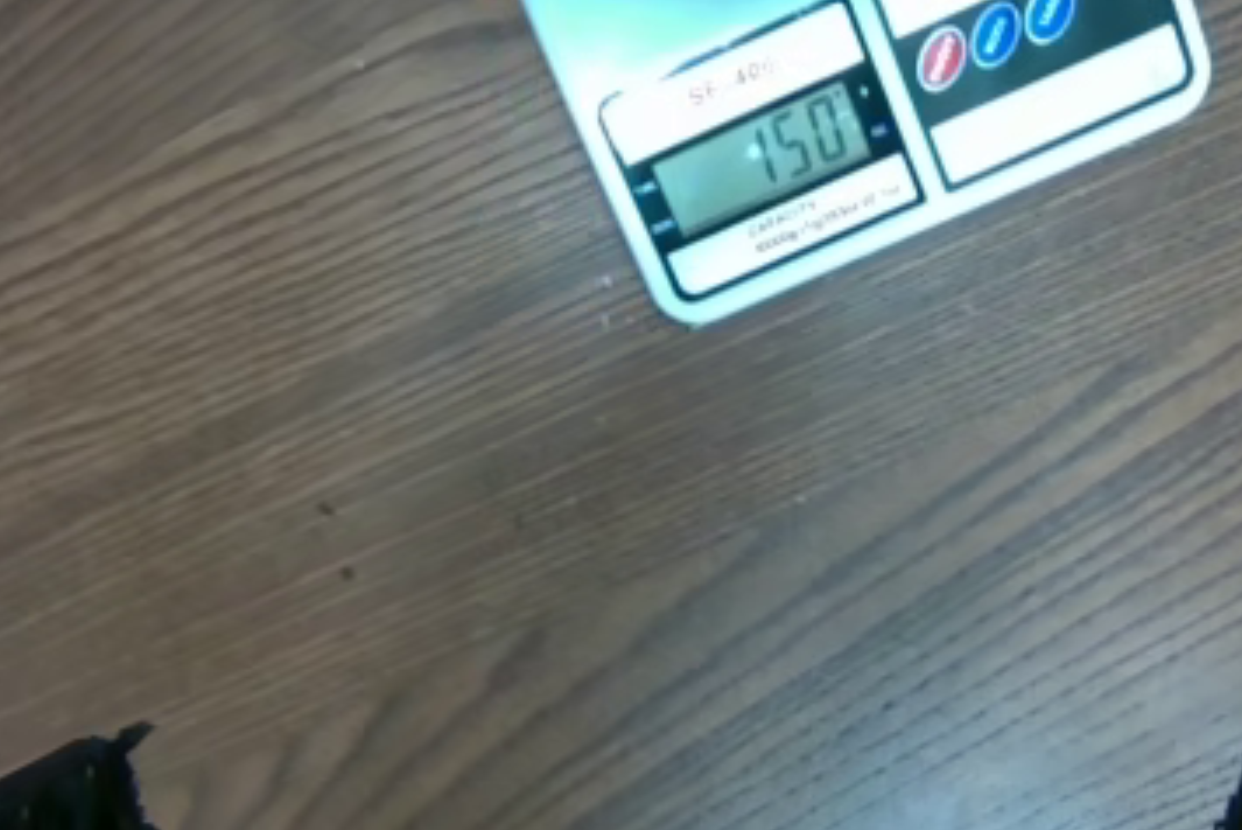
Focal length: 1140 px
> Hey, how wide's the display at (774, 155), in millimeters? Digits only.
21
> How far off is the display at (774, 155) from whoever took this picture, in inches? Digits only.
11.4
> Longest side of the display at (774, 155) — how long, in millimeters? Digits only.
51
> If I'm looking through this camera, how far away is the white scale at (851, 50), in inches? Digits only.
11.1
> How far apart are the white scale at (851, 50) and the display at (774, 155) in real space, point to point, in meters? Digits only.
0.032
